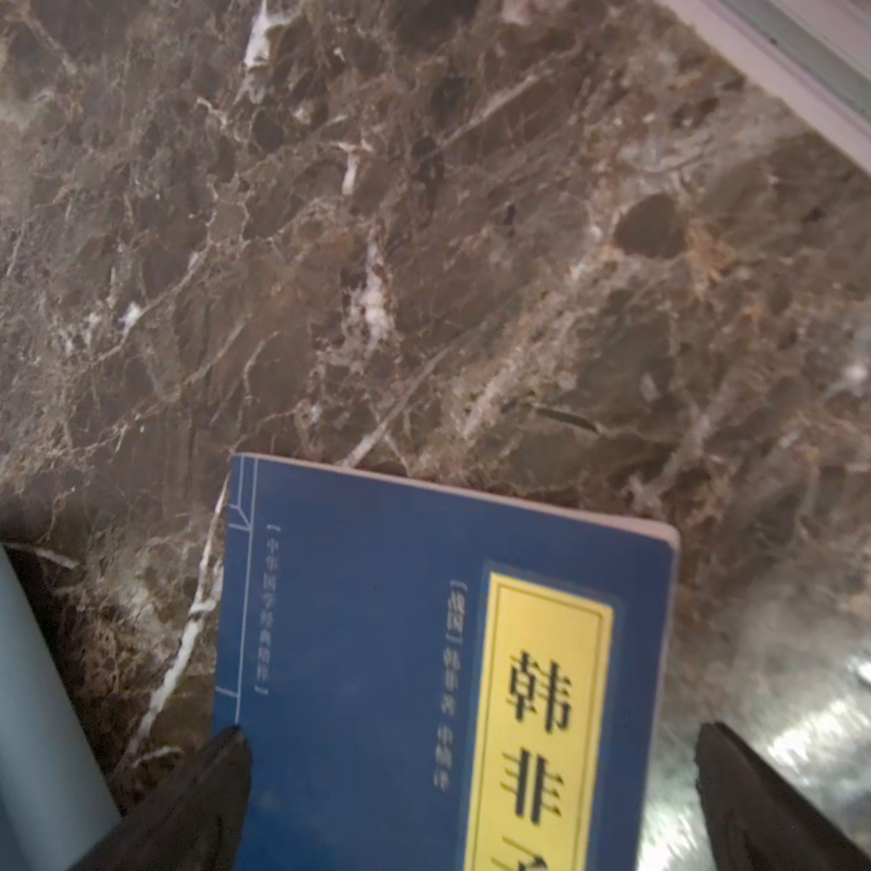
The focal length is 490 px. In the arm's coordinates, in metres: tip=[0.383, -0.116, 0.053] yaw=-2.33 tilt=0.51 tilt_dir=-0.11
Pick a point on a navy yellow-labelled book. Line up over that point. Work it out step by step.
Navy yellow-labelled book: at (442, 627)
Going straight down, the gripper lands at: (500, 644)
Error right in the image ≈ -0.017 m
Error up in the image ≈ 0.000 m
Image right, in the arm's axes = (cos(yaw), sin(yaw)) = (cos(-2.33), sin(-2.33)) = (-0.688, -0.725)
Image up, in the arm's axes = (-sin(yaw), cos(yaw)) = (0.725, -0.688)
Move = error right * image right + error up * image up = -0.017 * (-0.688, -0.725) + 0.000 * (0.725, -0.688) = (0.012, 0.012) m
New position = tip + move = (0.383, -0.116) + (0.012, 0.012) = (0.395, -0.104) m
Length of the move = sqrt(0.012^2 + 0.012^2) = 0.017 m
Lined up to begin with (within 0.02 m)? 0.017 < 0.02, so yes
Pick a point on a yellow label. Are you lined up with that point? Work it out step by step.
Yellow label: at (544, 679)
Going straight down, the gripper lands at: (500, 644)
Error right in the image ≈ 0.011 m
Error up in the image ≈ -0.006 m
Image right, in the arm's axes = (cos(yaw), sin(yaw)) = (cos(-2.33), sin(-2.33)) = (-0.688, -0.725)
Image up, in the arm's axes = (-sin(yaw), cos(yaw)) = (0.725, -0.688)
Move = error right * image right + error up * image up = 0.011 * (-0.688, -0.725) + (-0.006) * (0.725, -0.688) = (-0.012, -0.004) m
New position = tip + move = (0.383, -0.116) + (-0.012, -0.004) = (0.371, -0.120) m
Length of the move = sqrt((-0.012)^2 + (-0.004)^2) = 0.013 m
Lined up (within 0.02 m)? 0.013 < 0.02, so yes
